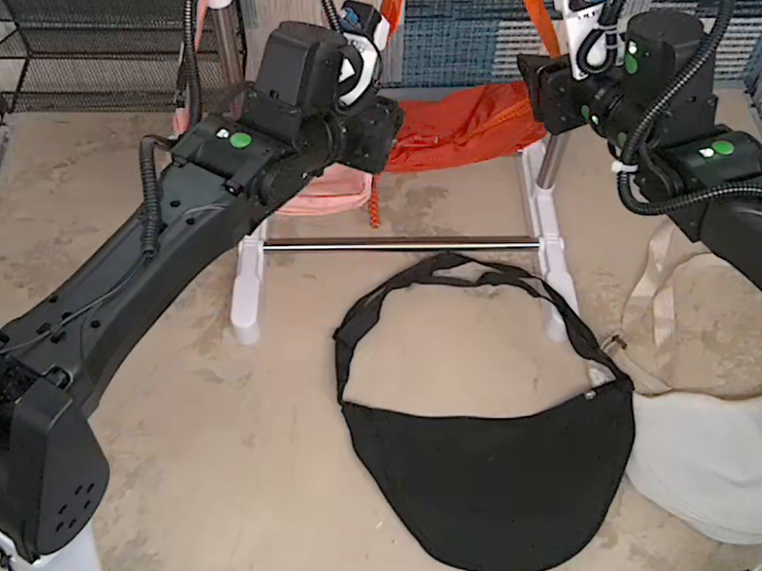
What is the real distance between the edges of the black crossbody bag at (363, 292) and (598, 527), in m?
0.357
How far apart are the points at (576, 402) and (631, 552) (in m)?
0.155
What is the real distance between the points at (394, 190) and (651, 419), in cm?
43.0
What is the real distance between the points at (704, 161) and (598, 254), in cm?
45.0
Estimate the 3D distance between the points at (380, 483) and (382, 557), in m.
0.071
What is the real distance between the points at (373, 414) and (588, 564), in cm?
26.1
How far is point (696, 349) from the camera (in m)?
0.955
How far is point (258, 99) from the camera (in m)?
0.625
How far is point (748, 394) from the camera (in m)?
0.914
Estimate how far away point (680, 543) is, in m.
0.821
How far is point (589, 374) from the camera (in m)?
0.918
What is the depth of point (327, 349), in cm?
94.9
